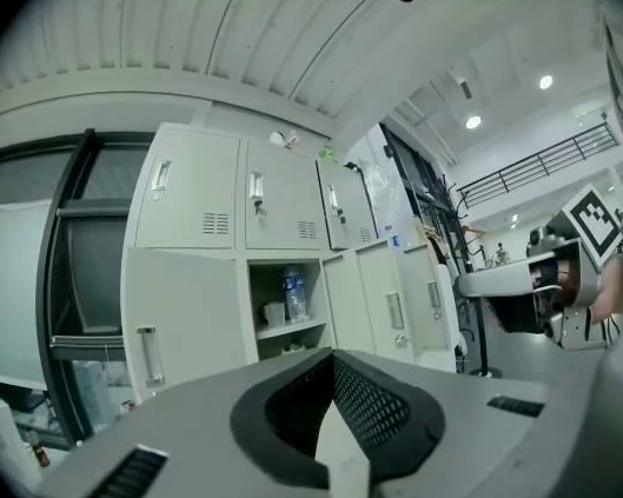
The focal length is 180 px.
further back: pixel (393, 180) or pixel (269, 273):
pixel (393, 180)
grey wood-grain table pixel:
not in frame
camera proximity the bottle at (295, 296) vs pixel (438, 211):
bottle at (295, 296)
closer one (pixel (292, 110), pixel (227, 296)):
pixel (227, 296)
